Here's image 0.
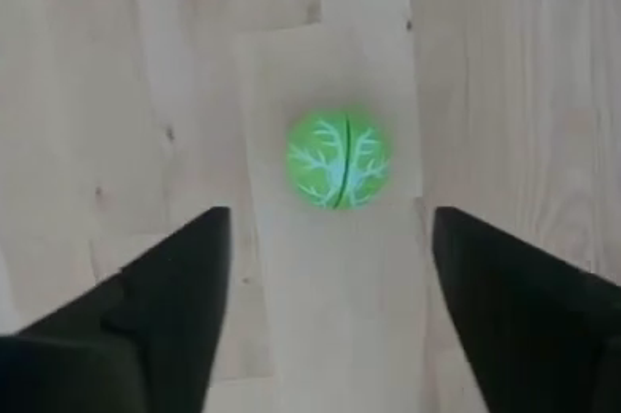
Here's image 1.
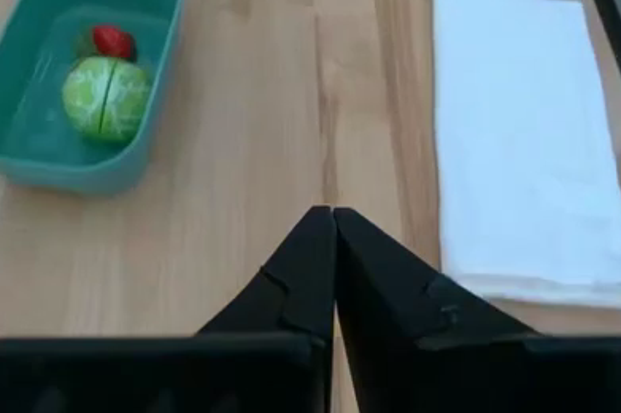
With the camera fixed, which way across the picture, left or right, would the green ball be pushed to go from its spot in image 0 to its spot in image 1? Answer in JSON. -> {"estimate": "left"}
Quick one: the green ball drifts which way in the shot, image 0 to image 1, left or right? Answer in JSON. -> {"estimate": "left"}
